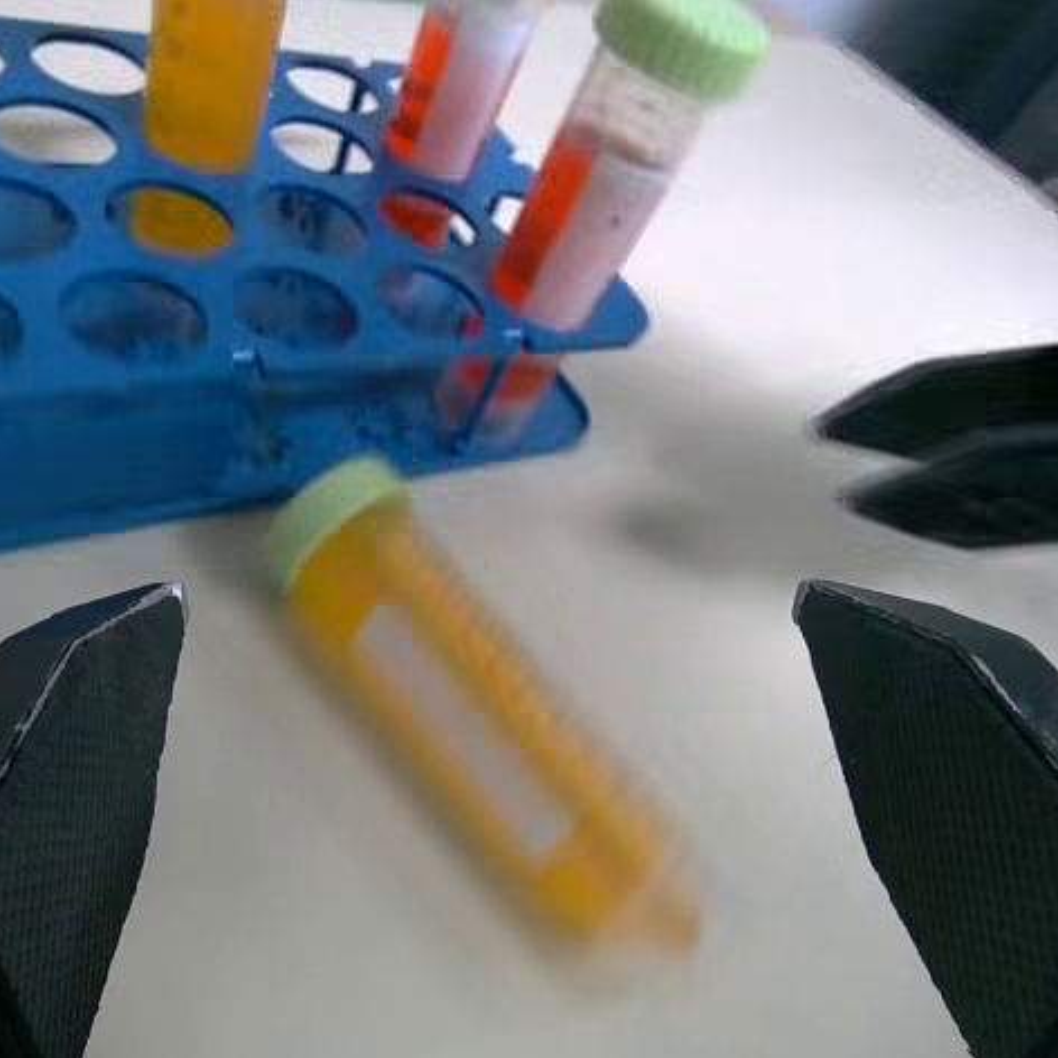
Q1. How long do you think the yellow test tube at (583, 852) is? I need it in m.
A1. 0.115

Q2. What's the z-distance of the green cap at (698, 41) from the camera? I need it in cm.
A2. 17.8

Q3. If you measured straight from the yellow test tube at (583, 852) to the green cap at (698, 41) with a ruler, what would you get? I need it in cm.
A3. 16.4

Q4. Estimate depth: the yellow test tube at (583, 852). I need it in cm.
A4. 17.4

